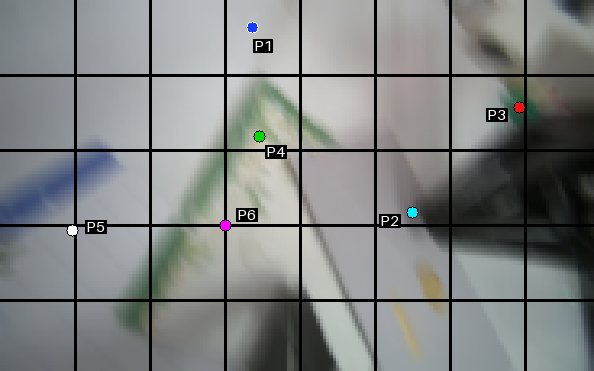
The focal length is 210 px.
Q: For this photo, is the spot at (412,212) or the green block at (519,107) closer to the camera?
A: The spot at (412,212) is closest.
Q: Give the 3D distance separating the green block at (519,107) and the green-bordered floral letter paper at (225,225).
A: Around 463 mm, point to point.
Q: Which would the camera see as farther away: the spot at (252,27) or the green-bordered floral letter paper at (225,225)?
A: The spot at (252,27) is farther.
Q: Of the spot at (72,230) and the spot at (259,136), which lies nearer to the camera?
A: The spot at (72,230) is nearer the lens.
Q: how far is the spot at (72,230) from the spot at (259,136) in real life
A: Around 83 mm.
